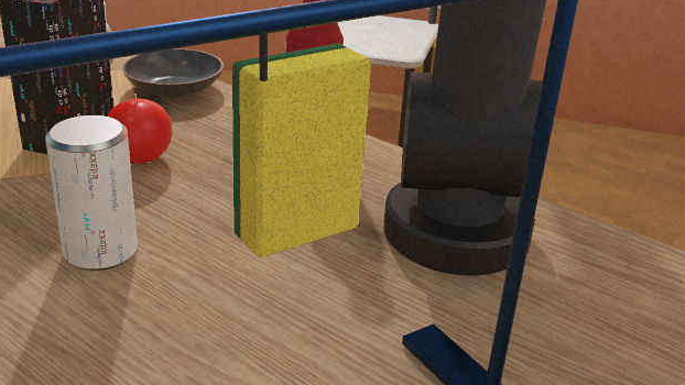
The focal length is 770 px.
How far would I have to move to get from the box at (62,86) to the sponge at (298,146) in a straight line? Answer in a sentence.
The box at (62,86) and the sponge at (298,146) are 52.8 cm apart.
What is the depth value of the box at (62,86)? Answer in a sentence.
The depth of the box at (62,86) is 79.0 cm.
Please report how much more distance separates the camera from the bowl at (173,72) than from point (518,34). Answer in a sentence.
The depth gap between point (518,34) and the farther bowl at (173,72) is 46.1 cm.
